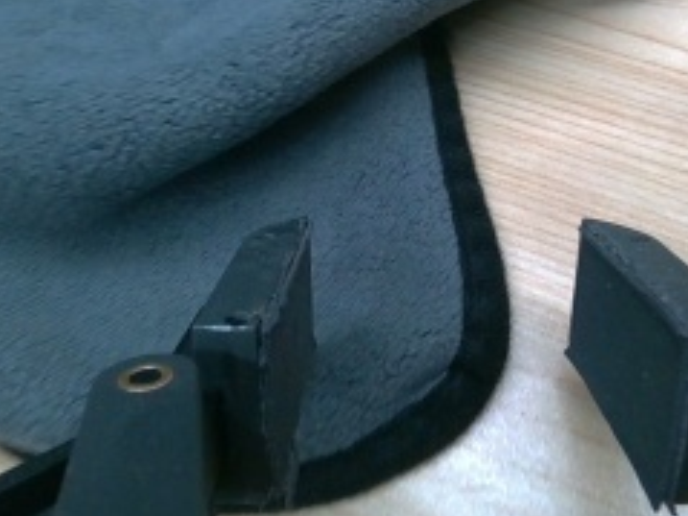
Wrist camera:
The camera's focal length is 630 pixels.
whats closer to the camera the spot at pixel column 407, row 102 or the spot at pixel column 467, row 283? The spot at pixel column 467, row 283
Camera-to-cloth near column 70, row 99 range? 125 mm
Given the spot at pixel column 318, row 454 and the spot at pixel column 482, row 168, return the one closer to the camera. The spot at pixel column 318, row 454
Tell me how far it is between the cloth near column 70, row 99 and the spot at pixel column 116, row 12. 70 mm
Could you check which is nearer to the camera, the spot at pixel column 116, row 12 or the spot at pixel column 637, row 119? The spot at pixel column 637, row 119
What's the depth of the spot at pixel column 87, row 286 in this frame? 130 mm
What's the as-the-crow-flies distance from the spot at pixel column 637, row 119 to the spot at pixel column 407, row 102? 54 mm
